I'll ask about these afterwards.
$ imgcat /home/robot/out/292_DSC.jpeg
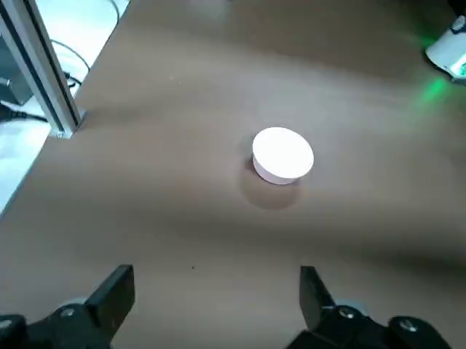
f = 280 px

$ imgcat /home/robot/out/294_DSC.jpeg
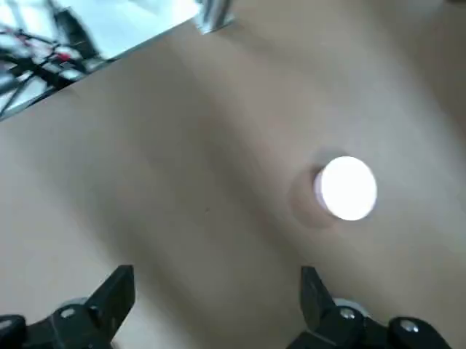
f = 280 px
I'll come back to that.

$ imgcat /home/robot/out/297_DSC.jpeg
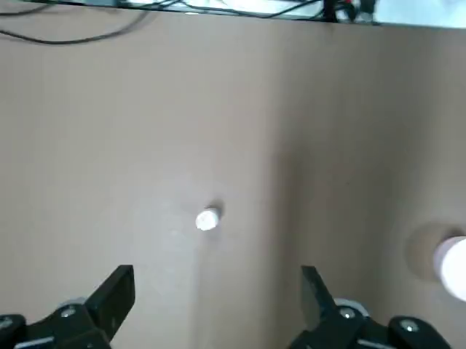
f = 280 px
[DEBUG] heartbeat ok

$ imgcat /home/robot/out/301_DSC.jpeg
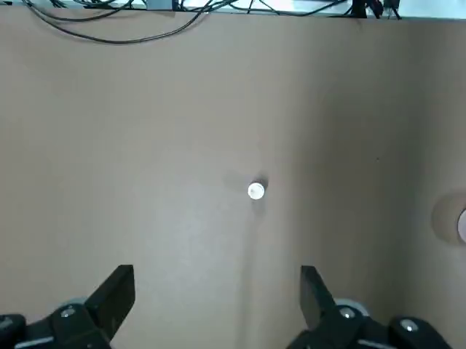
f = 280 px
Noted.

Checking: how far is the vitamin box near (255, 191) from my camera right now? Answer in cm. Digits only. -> 57.2
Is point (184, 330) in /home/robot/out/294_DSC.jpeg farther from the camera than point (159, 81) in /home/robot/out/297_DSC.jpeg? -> No
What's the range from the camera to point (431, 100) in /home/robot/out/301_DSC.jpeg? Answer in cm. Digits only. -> 59.7
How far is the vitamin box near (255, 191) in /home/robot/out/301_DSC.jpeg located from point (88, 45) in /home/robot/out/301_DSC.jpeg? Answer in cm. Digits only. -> 49.9
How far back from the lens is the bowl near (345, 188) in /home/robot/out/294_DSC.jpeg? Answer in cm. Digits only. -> 52.4
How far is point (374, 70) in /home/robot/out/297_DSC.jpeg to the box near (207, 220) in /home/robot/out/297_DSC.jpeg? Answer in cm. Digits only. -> 41.6
